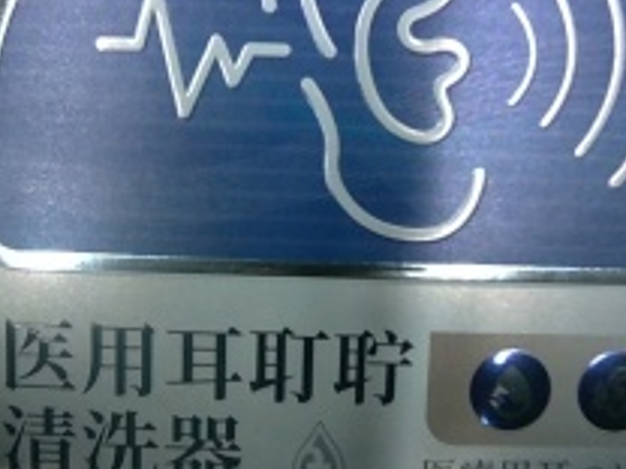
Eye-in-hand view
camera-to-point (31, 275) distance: 6.6 centimetres
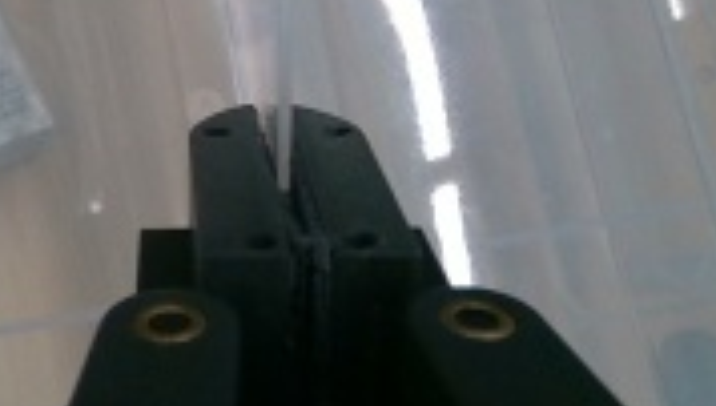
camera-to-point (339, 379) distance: 8.3 centimetres
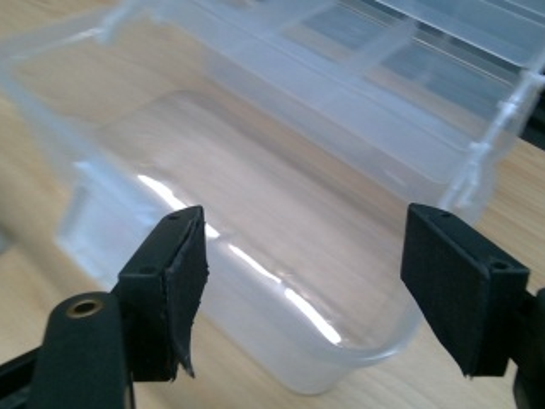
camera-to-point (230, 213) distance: 31.2 centimetres
